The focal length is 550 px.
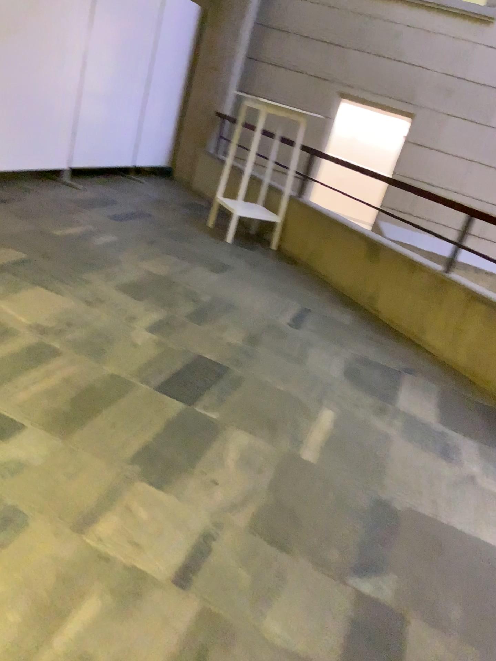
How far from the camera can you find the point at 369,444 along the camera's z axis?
2320 mm

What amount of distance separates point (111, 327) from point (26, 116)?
2.58m

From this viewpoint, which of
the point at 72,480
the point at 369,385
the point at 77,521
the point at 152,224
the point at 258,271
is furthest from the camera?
the point at 152,224

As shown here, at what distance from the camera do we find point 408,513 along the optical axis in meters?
1.94

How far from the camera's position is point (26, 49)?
406 cm

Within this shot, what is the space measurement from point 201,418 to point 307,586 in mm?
798

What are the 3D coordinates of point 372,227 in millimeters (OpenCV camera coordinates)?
(975, -751, 4285)

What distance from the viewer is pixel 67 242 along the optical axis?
363 centimetres

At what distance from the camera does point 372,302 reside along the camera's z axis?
4047 millimetres

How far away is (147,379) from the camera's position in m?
2.30

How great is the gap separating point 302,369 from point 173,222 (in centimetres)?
256

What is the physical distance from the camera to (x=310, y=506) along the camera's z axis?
1.84 meters

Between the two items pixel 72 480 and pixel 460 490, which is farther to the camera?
pixel 460 490

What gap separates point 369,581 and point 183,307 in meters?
1.91

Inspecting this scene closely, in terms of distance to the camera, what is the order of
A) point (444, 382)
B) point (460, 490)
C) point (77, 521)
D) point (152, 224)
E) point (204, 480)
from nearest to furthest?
point (77, 521) < point (204, 480) < point (460, 490) < point (444, 382) < point (152, 224)

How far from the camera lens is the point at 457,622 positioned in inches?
60.7

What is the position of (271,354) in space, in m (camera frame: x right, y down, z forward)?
(0.13, 0.16, 2.89)

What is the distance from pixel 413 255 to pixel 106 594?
10.4 feet

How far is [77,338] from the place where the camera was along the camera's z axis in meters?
2.47

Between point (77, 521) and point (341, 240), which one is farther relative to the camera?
point (341, 240)

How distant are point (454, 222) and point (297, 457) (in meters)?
2.29

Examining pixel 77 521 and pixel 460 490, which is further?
pixel 460 490

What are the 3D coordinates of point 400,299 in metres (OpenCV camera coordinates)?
(1.07, -0.17, 3.82)
